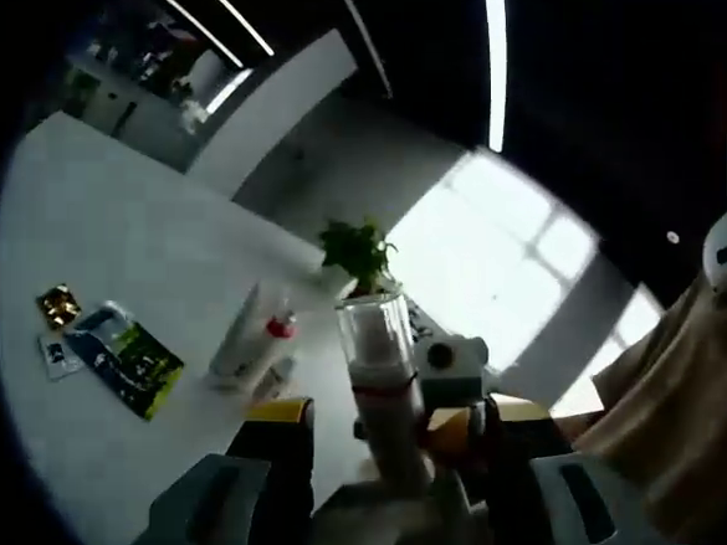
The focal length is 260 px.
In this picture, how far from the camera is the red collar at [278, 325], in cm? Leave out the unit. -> 32.8
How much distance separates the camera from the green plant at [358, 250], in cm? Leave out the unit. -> 108.8
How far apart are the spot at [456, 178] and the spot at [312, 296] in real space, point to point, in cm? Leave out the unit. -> 214.5
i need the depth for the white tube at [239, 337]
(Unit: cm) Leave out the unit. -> 28.1
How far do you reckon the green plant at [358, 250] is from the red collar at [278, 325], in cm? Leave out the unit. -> 78.2
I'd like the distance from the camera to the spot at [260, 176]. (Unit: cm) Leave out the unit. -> 322.1
